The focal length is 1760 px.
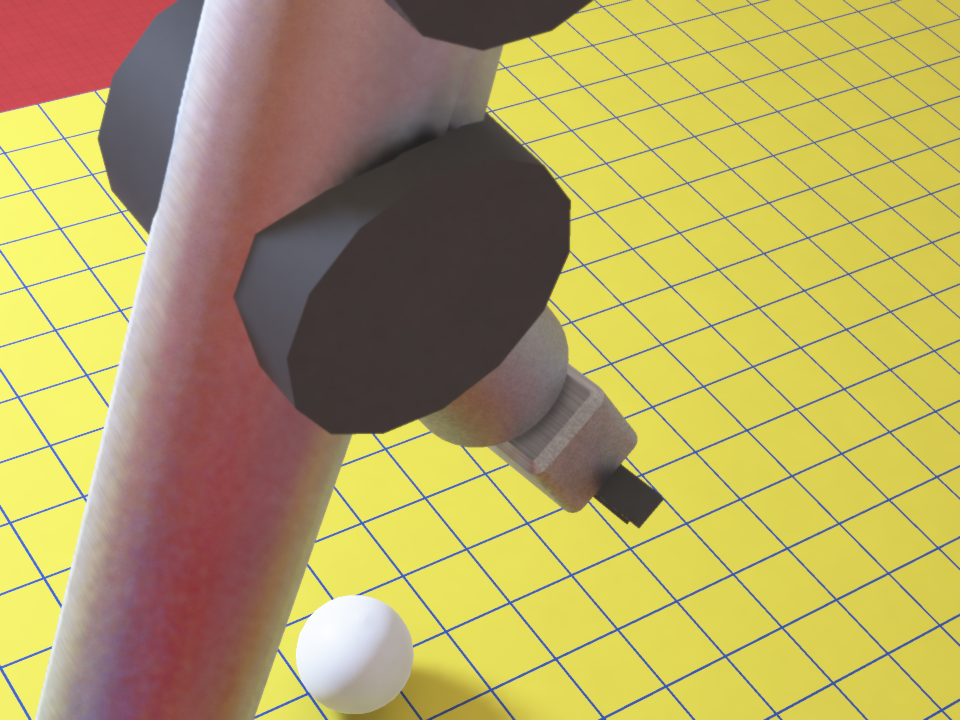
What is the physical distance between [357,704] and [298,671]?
0.154 ft

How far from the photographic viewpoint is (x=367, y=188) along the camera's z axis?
1.637 ft

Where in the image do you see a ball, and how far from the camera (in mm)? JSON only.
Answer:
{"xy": [354, 654], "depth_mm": 1046}

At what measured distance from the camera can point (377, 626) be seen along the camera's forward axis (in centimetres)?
105.6

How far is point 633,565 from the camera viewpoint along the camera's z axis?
122.0cm

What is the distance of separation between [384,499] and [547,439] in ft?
1.868

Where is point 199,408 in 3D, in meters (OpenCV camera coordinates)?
(-0.088, 0.015, 0.551)

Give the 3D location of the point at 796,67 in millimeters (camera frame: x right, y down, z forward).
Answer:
(310, -287, 1728)

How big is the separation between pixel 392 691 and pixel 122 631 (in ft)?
1.530

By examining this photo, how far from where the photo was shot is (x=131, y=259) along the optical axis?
1.365m

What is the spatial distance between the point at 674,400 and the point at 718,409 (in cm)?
3.4

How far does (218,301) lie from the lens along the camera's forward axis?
529mm

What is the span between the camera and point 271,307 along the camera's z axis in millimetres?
512

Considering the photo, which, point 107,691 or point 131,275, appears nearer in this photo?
point 107,691

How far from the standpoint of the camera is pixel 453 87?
0.501 meters

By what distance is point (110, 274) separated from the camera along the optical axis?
1.349 m

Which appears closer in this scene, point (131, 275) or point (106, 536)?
point (106, 536)

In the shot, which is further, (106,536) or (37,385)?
(37,385)
